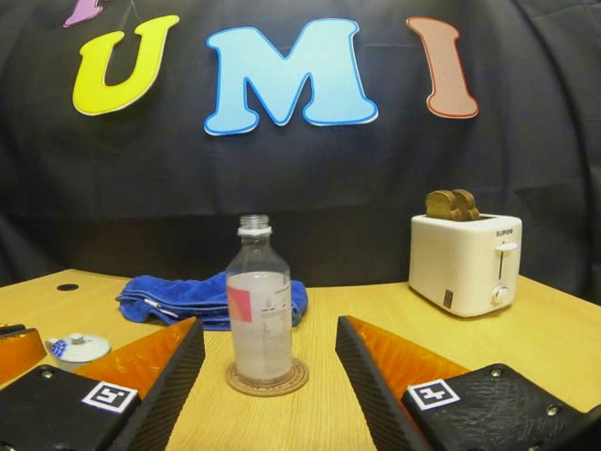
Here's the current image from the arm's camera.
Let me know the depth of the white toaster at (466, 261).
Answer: 14.3 in
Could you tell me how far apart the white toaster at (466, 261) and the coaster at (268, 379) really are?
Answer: 11.8 in
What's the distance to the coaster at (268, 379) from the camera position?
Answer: 10.1 in
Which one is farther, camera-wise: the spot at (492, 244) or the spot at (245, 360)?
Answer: the spot at (492, 244)
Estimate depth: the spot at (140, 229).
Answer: 24.3 in
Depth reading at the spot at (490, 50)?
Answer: 19.8 in
